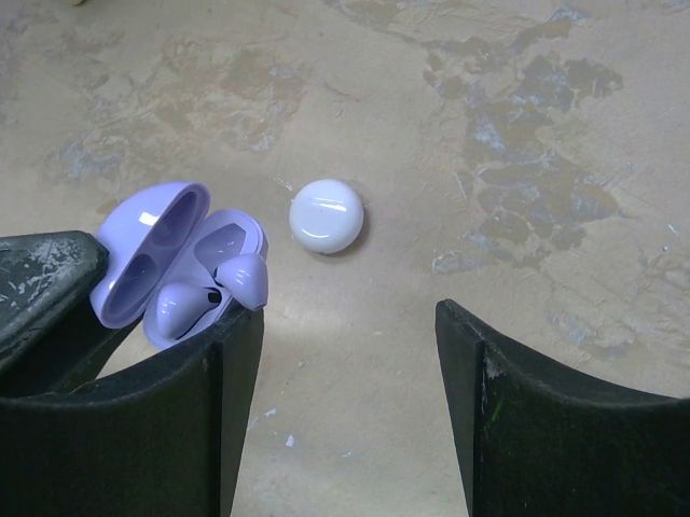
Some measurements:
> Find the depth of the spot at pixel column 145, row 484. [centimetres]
The distance from the camera to the spot at pixel column 145, row 484 is 6.9 centimetres.
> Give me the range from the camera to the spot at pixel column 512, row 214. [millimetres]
The camera sees the spot at pixel column 512, row 214 at a depth of 265 millimetres.
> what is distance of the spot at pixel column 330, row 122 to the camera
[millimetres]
The spot at pixel column 330, row 122 appears at a camera distance of 307 millimetres.
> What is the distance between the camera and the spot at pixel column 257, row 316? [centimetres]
From the viewpoint of this photo, the spot at pixel column 257, row 316 is 14.0 centimetres away.
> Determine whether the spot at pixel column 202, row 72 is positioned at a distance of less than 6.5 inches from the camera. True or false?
false
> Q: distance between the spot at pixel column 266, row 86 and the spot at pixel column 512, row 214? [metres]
From the spot at pixel column 266, row 86 to the spot at pixel column 512, row 214 it is 0.207 metres.
